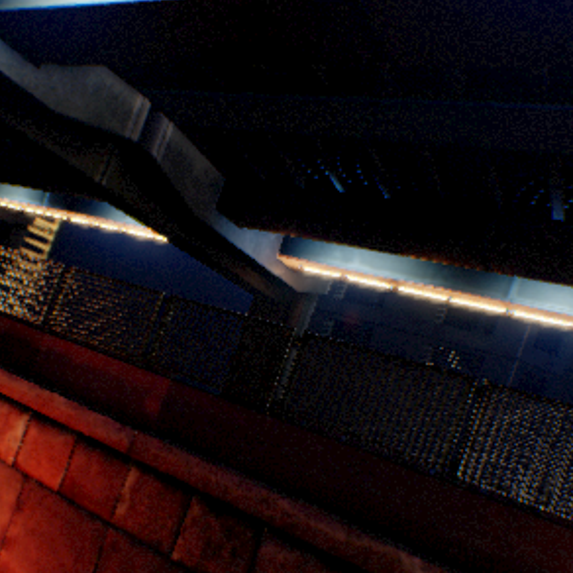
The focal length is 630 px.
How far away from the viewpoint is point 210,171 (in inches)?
974

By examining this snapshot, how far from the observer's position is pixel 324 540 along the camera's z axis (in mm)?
7156

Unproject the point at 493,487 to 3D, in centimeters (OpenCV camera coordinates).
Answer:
(230, 229, 699)

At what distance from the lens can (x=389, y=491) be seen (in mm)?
7400

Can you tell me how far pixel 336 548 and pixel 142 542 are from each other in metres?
3.04

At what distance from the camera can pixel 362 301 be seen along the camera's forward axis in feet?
149

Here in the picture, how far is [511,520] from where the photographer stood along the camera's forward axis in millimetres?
6747

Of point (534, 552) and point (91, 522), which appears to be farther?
point (91, 522)

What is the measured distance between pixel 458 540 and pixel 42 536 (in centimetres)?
638

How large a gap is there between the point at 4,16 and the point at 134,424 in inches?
453

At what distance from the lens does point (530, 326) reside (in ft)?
129

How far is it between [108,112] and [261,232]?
392 inches

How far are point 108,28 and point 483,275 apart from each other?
54.8ft

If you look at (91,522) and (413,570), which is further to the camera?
(91,522)

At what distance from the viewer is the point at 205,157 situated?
24.3 meters

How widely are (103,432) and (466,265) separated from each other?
15.8 meters

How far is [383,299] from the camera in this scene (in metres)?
44.9

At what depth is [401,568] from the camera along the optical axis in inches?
264

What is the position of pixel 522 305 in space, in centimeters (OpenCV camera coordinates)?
(872, 90, 2429)

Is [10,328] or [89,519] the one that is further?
[10,328]

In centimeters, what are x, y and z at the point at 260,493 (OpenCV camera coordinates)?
(-34, 267, 771)

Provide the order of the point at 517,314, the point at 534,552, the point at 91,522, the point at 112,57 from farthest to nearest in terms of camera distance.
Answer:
the point at 517,314
the point at 112,57
the point at 91,522
the point at 534,552

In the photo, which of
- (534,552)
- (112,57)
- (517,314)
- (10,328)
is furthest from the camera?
(517,314)
